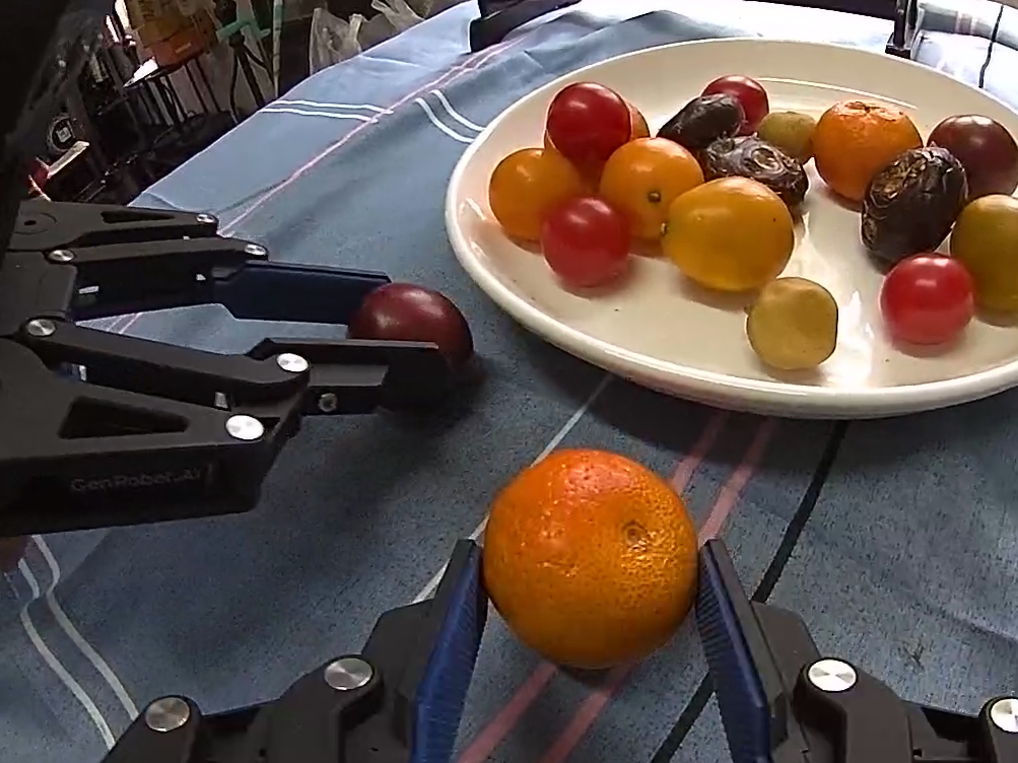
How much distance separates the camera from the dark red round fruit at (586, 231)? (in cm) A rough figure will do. Its depth is about 20 cm.
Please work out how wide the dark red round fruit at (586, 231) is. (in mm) Close to 30 mm.
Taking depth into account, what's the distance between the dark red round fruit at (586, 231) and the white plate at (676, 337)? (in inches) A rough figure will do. About 2 in apart.
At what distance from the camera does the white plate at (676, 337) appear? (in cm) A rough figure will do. The depth is 19 cm.
